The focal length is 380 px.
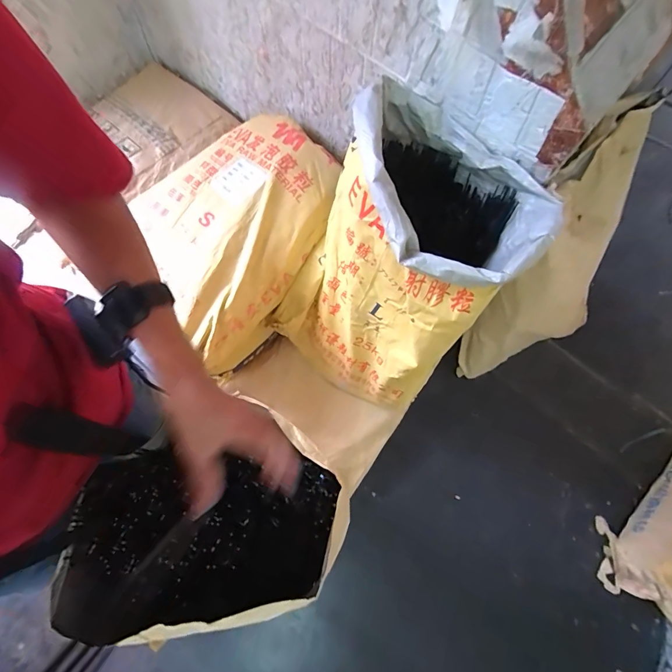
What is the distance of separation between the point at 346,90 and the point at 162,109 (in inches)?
25.50

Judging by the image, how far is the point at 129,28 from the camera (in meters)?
1.09

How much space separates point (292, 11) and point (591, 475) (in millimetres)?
1386

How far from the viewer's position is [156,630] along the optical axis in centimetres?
45.3

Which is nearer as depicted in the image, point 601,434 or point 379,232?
point 379,232

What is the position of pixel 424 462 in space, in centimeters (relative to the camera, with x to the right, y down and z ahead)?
(26.4, 38.0, 114.8)

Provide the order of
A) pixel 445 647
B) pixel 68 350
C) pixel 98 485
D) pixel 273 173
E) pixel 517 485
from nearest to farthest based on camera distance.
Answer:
pixel 68 350, pixel 98 485, pixel 273 173, pixel 445 647, pixel 517 485

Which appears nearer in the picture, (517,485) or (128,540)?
(128,540)

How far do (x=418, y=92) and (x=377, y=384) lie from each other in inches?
24.12

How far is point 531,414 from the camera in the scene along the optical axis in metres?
1.17

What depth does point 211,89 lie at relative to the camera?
3.566 feet

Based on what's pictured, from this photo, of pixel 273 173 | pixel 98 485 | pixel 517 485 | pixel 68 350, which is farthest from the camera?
pixel 517 485

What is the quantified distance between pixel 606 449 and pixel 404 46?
47.76 inches

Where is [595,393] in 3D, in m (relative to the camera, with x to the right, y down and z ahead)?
(0.807, 0.178, 1.191)

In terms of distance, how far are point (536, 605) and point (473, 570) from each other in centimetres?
17.8

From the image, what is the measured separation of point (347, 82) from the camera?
750 mm

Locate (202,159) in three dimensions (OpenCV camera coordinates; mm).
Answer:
(-306, -406, 882)

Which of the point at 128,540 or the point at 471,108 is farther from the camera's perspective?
the point at 471,108

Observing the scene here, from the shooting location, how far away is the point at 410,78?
25.58 inches

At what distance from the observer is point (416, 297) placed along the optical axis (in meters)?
0.65

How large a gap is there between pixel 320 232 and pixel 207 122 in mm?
524

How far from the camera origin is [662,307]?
1.41 m

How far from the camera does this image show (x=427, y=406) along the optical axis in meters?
1.18
